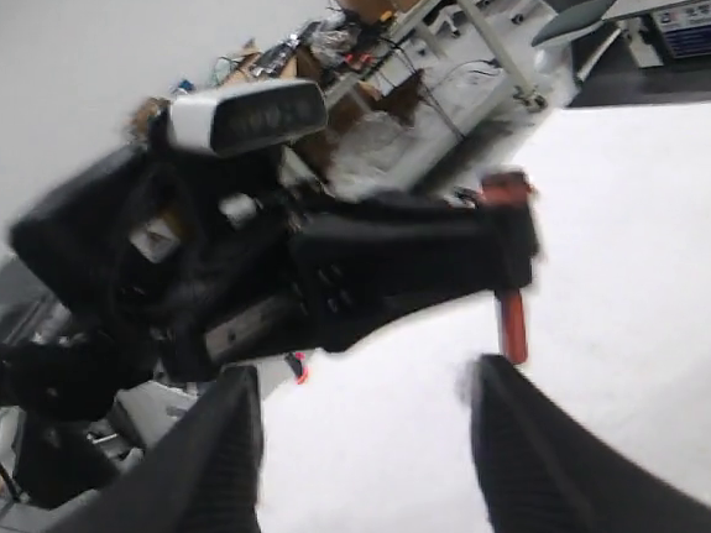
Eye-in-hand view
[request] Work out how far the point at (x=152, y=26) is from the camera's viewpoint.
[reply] approx. 3206 millimeters
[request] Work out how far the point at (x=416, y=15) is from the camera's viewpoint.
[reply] approx. 2105 millimeters
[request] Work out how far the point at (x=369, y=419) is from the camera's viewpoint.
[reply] approx. 665 millimeters
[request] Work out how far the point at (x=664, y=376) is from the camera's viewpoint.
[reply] approx. 462 millimeters
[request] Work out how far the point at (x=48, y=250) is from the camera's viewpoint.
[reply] approx. 253 millimeters
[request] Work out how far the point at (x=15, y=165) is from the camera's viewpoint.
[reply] approx. 3223 millimeters
